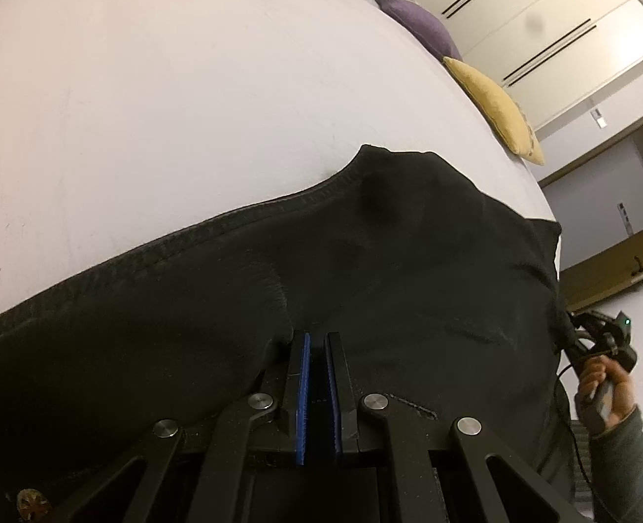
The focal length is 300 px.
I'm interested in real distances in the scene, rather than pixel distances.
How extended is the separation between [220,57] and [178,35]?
0.05 m

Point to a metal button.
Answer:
(30,504)

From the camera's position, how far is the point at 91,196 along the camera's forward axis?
11.8 cm

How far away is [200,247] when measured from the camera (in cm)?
11.1

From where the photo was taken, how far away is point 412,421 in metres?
0.07

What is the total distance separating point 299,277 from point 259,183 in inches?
3.16

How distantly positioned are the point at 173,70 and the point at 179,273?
0.18 m

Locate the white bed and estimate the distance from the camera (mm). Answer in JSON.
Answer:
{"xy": [148, 110], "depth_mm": 155}

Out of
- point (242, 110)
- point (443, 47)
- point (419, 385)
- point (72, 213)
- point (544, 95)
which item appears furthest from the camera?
point (544, 95)

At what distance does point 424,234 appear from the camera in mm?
203

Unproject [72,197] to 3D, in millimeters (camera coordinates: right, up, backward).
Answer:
(-124, 33, -111)

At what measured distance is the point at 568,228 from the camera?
2252mm

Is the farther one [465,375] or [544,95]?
[544,95]

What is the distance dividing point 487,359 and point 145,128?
0.29m

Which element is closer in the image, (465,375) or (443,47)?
(465,375)

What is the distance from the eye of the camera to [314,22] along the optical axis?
15.08 inches

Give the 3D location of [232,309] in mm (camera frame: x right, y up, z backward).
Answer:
(-34, -18, -110)

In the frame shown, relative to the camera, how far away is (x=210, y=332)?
103 mm

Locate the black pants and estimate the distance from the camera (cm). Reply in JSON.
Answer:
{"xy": [399, 267], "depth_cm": 18.1}

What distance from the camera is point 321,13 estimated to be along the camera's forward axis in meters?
0.43
